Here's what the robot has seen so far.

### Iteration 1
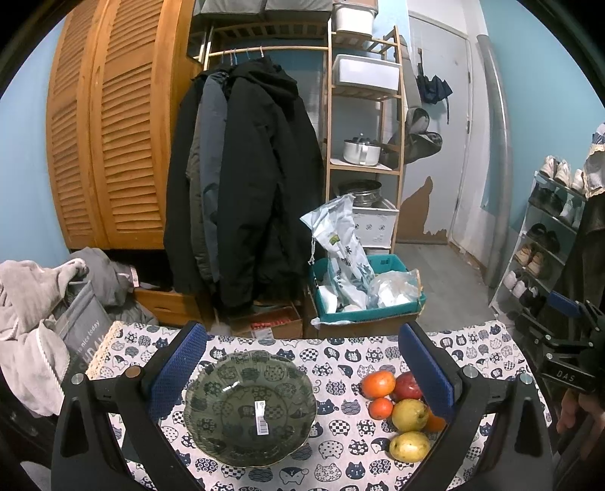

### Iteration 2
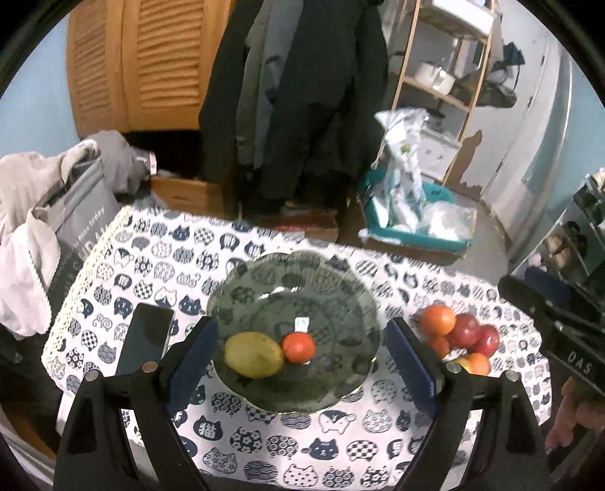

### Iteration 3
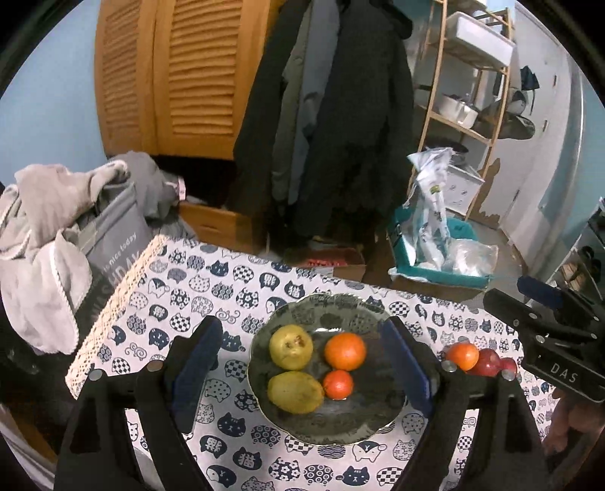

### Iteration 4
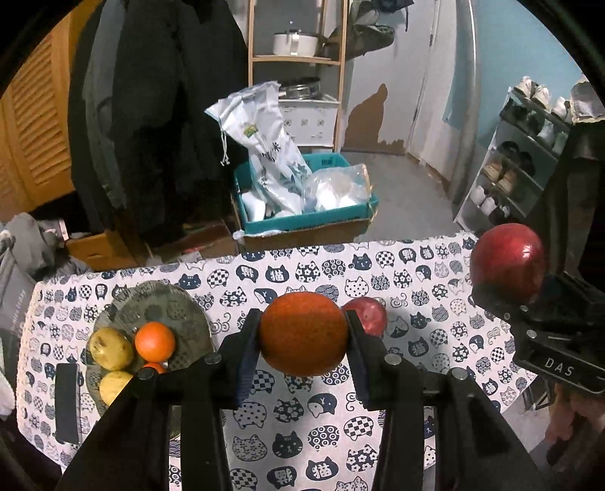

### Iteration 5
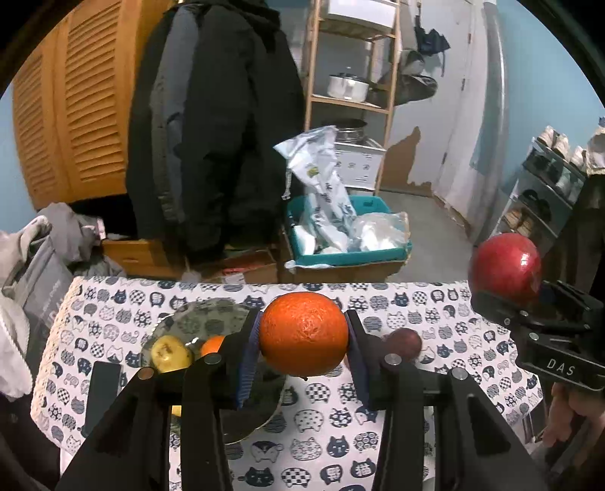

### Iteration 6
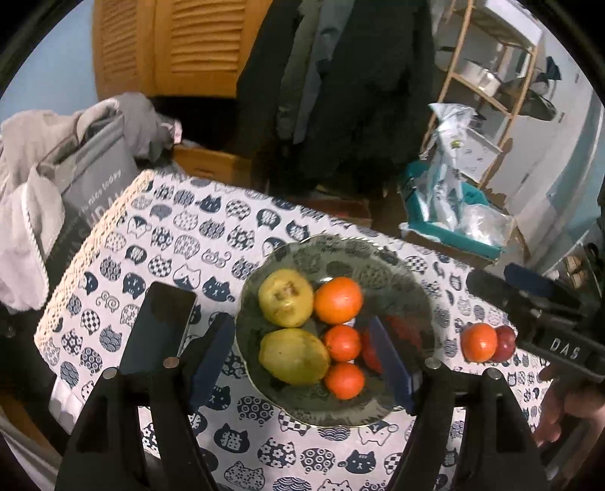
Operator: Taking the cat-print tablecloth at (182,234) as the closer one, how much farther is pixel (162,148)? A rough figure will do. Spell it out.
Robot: twenty-five centimetres
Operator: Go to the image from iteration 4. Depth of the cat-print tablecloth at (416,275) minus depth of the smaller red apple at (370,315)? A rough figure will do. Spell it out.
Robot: twelve centimetres
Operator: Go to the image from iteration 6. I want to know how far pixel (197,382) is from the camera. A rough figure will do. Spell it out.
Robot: seven centimetres
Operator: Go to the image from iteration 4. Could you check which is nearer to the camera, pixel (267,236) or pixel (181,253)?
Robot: pixel (267,236)
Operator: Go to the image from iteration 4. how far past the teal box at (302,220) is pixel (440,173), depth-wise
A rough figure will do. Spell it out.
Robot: ninety-seven centimetres
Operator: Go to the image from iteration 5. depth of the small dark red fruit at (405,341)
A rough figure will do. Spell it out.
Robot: thirty-four centimetres
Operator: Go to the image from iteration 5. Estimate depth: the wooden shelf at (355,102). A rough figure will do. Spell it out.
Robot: sixty-four centimetres
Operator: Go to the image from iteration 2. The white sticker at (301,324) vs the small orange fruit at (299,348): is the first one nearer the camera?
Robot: no
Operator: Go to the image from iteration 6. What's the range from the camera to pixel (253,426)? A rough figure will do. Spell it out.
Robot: twenty centimetres
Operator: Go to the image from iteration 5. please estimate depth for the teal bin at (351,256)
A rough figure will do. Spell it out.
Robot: sixty centimetres
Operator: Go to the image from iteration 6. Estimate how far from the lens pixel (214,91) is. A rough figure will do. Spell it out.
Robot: fifty-one centimetres
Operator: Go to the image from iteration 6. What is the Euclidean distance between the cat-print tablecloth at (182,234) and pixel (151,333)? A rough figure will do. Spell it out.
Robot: sixteen centimetres
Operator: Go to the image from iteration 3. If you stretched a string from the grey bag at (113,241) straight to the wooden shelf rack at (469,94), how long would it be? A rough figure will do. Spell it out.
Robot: one hundred thirty-eight centimetres
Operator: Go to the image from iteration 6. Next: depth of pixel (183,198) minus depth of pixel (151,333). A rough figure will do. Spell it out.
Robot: twelve centimetres
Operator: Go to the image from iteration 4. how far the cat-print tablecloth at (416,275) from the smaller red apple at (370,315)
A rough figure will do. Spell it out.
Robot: eighteen centimetres
